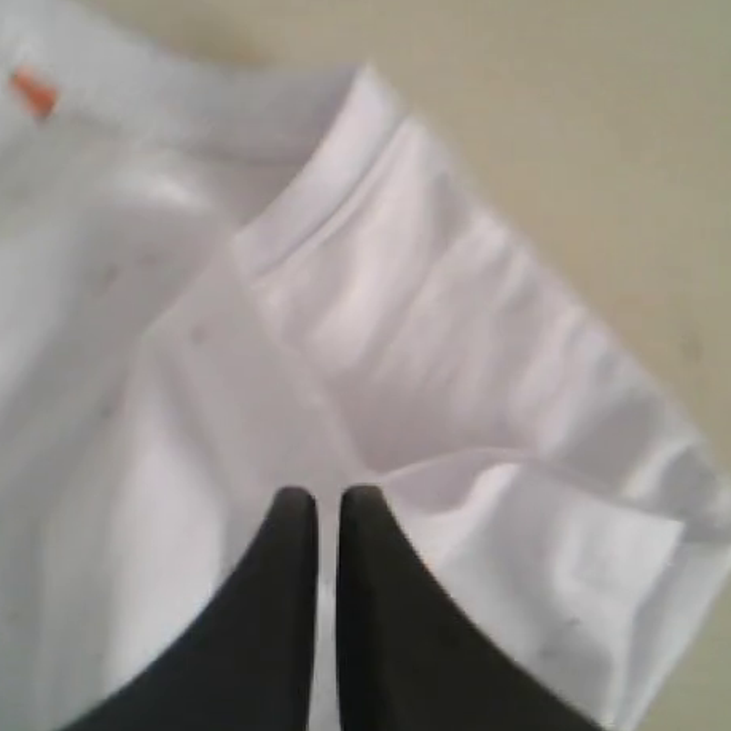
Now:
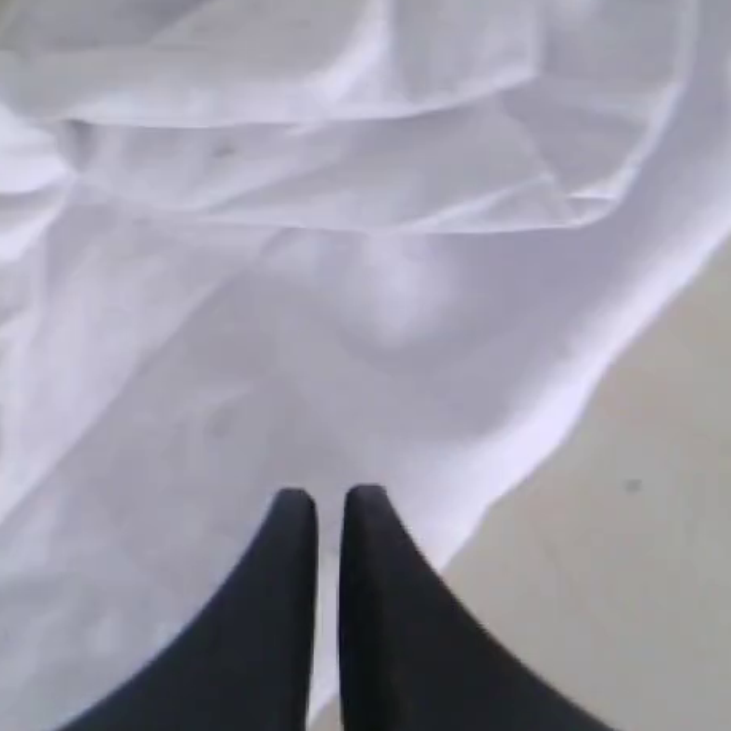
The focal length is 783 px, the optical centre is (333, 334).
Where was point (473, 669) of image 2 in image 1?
on the gripper
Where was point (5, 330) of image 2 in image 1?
out of view
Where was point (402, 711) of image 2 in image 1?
on the gripper
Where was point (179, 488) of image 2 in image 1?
out of view
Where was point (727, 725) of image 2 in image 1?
out of view
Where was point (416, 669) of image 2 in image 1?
on the gripper
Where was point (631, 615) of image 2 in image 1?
out of view
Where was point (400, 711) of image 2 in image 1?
on the gripper
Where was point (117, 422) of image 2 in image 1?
out of view
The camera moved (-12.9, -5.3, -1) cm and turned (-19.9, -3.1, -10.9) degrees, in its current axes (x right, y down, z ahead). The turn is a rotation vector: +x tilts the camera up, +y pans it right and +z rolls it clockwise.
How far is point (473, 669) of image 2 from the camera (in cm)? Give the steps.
Match in image 1: it moves with the camera, so can't triangulate
Depth ≈ 7.2 cm
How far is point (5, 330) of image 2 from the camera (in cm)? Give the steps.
Match in image 1: out of view, so can't triangulate
Depth ≈ 23.8 cm
